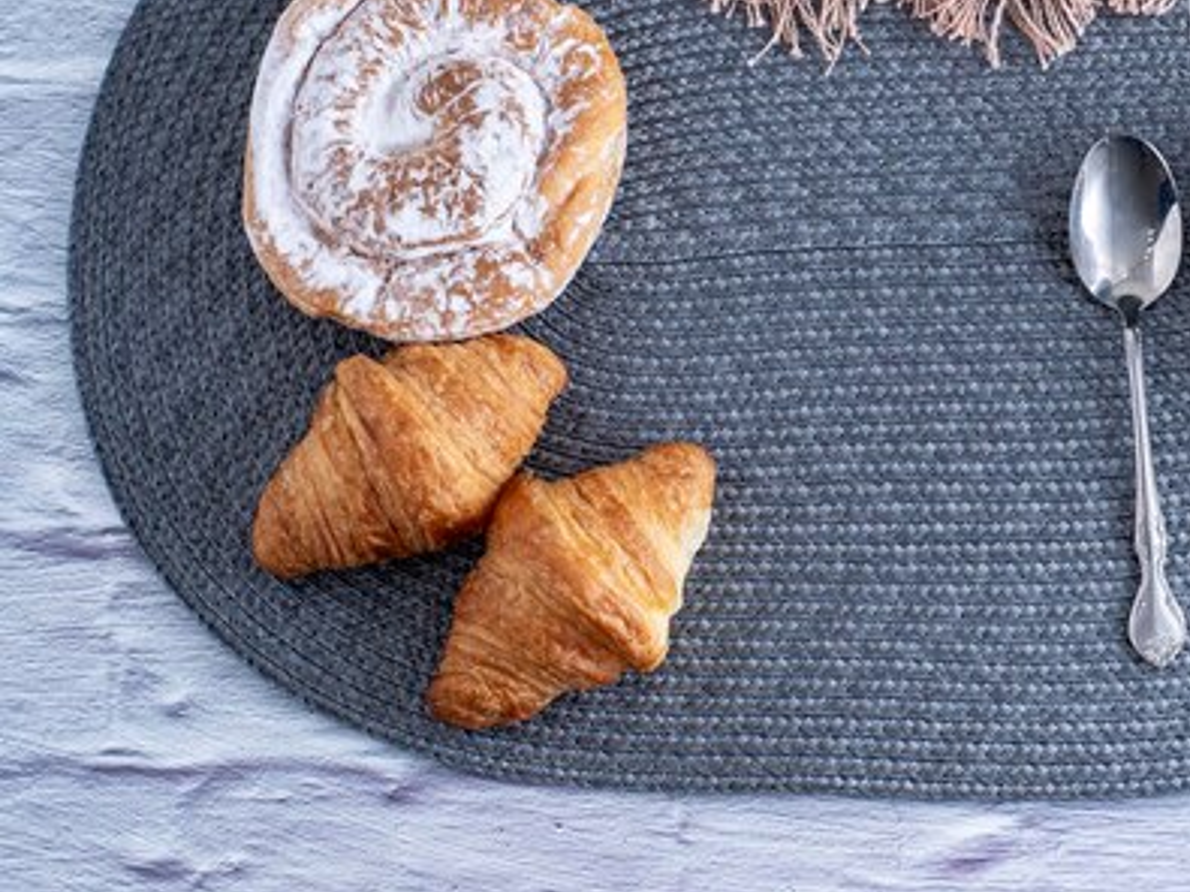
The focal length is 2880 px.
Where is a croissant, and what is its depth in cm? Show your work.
Pixel: (405, 453)
Edge pixels: (257, 555), (552, 354)
Apparent size = √((552 − 257)² + (555 − 354)²) = 357 px
Real size ≈ 9.3 cm
Depth = focal length × real size / apparent size = 2880 × 9.3 / 357 = 75.0 cm
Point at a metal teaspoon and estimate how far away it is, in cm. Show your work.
Pixel: (1134, 284)
Edge pixels: (1116, 134), (1158, 664)
Apparent size = √((1158 − 1116)² + (664 − 134)²) = 532 px
Real size ≈ 14.1 cm
Depth = focal length × real size / apparent size = 2880 × 14.1 / 532 = 76.3 cm
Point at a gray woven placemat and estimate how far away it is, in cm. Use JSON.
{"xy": [929, 326], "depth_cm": 77.8}
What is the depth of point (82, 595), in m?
0.791
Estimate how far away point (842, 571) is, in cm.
77.2
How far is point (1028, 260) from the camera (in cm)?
77.8
